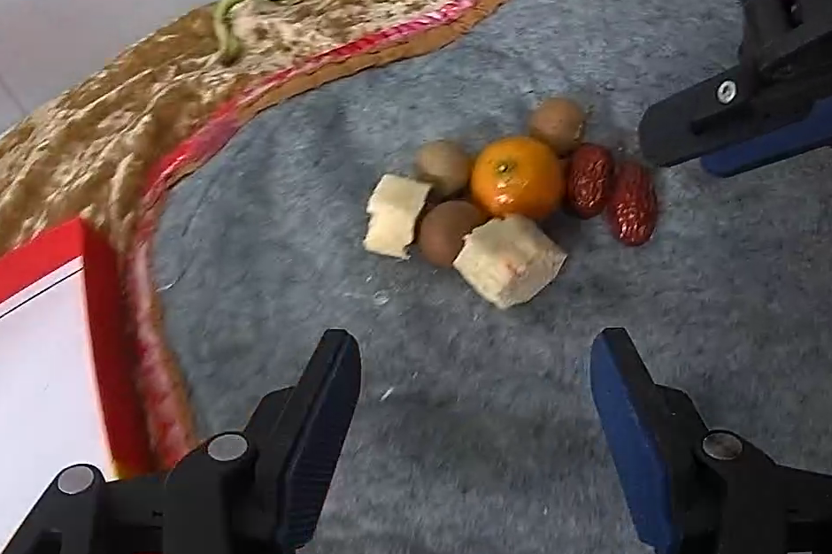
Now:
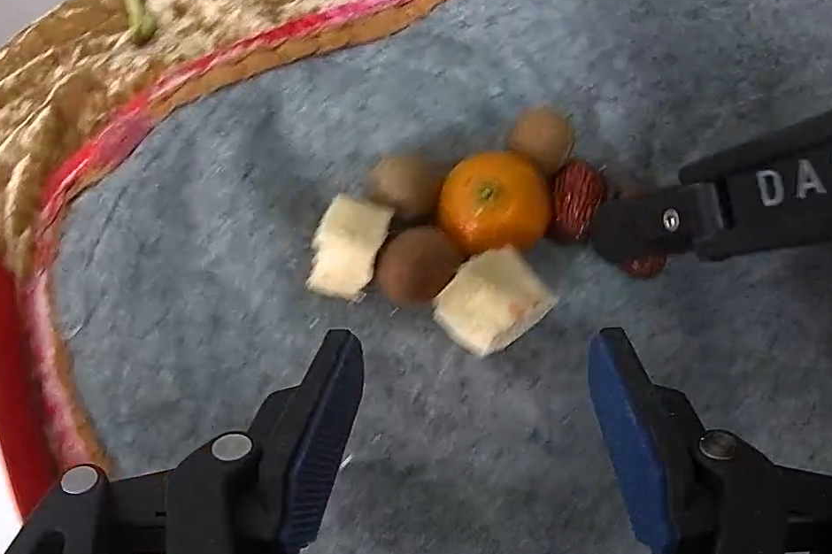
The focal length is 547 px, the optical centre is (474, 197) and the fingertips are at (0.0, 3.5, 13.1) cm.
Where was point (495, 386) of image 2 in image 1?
[517, 332]
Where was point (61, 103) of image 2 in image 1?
[160, 111]
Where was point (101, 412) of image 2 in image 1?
[185, 350]
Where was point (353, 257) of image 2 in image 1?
[397, 222]
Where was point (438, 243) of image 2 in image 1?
[469, 213]
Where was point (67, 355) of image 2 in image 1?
[160, 306]
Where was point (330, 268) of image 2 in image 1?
[380, 232]
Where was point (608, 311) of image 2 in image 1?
[620, 271]
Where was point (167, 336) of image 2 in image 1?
[247, 291]
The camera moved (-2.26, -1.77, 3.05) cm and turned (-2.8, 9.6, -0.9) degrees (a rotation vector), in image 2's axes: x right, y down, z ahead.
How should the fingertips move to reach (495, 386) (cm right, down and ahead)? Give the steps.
In image 1: (517, 332)
Lens distortion: small
Without the rotation = (517, 332) rotated by (2.8, -9.6, 0.9) degrees = (423, 304)
Shift in y = 304 − 386 = -82 px
Pixels from centre = 304 − 197 = 107 px
Depth = (focal length × move down − pixels from centre × move ahead) / shift = (547 × (-1.77) − 107 × 3.05) / (-82) = (-968.19 − 326.35) / (-82) = -1294.54 / (-82) = 15.8 cm
Right of the camera ≈ 0.6 cm
Down from the camera ≈ 5.7 cm
From the fingertips = (right, down, depth) − fingertips = (0.6, 5.7, 15.8) − (0.0, 3.5, 13.1) = (0.6, 2.2, 2.7) cm
Would closing now pinch that exact spot? no
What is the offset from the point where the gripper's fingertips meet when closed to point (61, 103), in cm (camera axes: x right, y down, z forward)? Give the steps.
In image 1: (160, 111)
Lens distortion: too large to triangulate
Estimated depth ≈ 17.4 cm
Right of the camera ≈ -16.9 cm
Down from the camera ≈ -3.9 cm
From the fingertips = (right, down, depth) − fingertips = (-16.9, -3.9, 17.4) − (0.0, 3.5, 13.1) = (-16.9, -7.4, 4.3) cm
Would closing now pinch that exact spot? no
